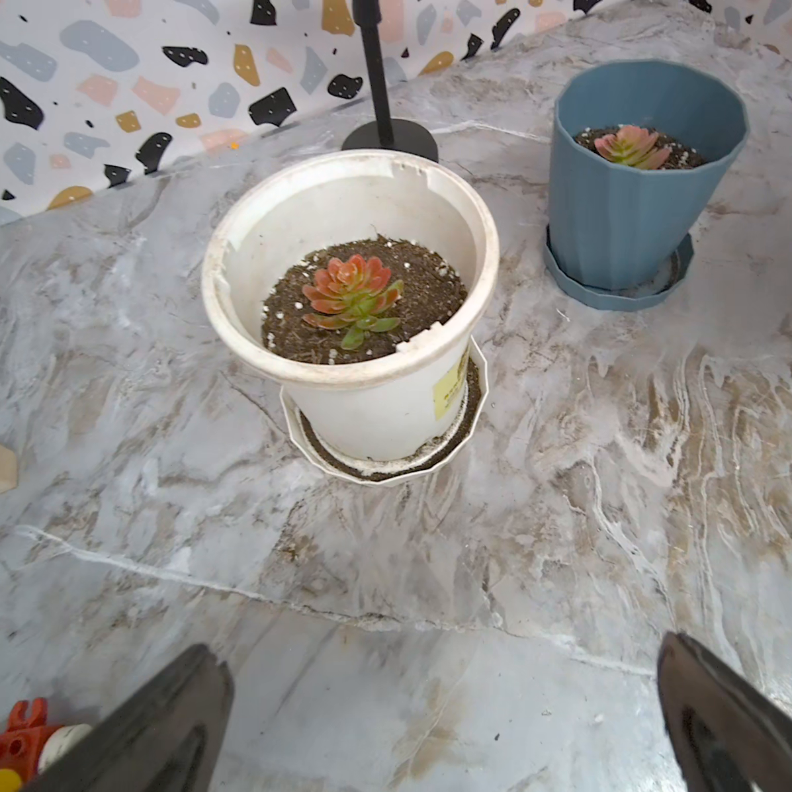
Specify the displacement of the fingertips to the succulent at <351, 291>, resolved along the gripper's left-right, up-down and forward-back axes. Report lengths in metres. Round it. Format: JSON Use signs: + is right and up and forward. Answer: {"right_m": -0.06, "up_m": 0.03, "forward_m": 0.21}
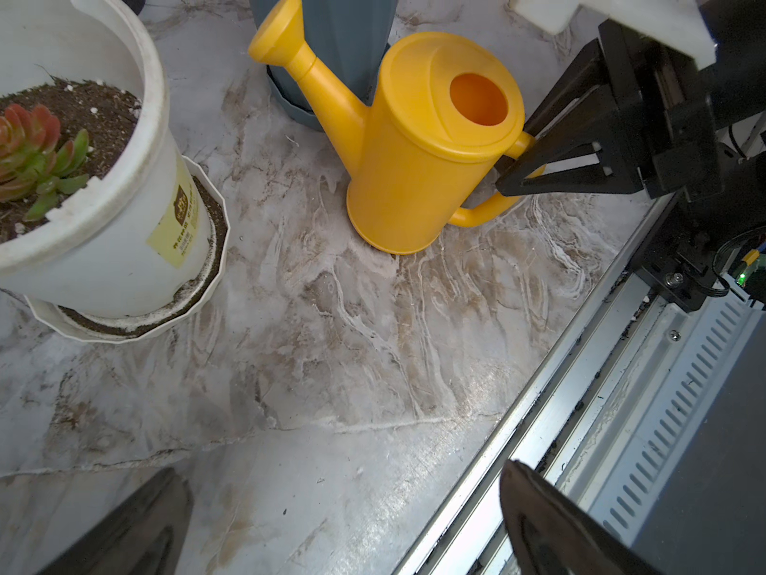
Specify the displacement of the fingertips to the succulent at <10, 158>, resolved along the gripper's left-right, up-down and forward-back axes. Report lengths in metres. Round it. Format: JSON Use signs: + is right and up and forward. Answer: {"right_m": -0.18, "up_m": 0.07, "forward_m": 0.13}
